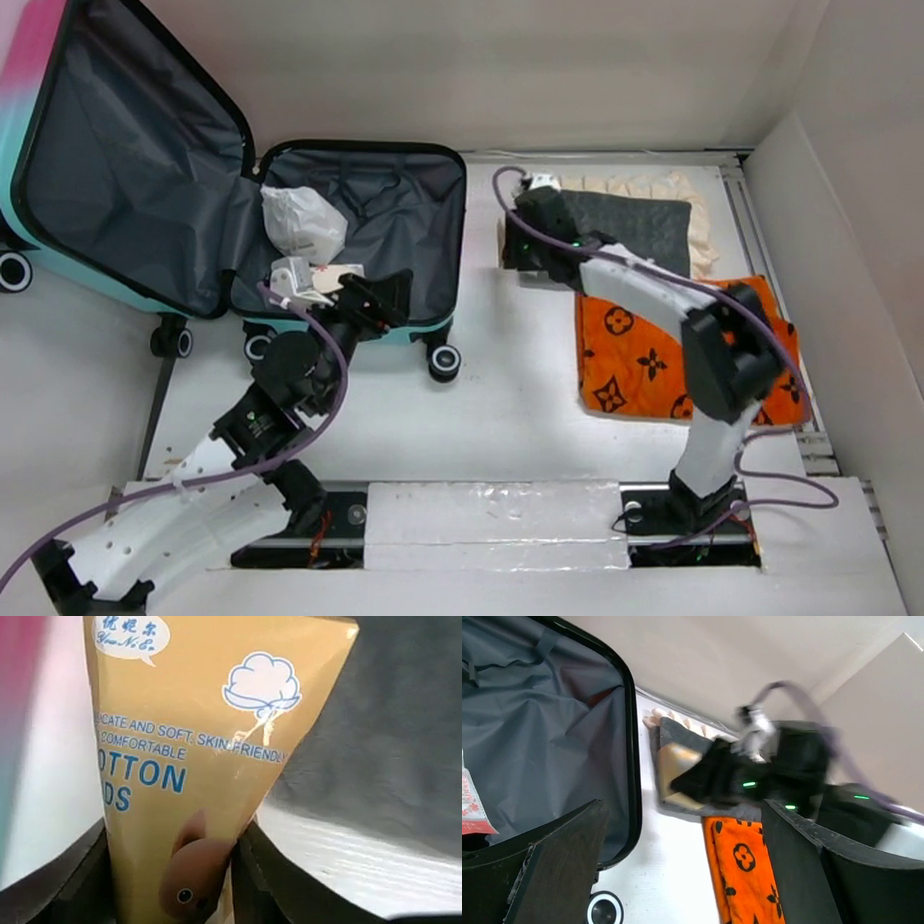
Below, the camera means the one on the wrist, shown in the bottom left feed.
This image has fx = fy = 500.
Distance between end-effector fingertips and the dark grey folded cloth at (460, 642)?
The gap is 5.0in.
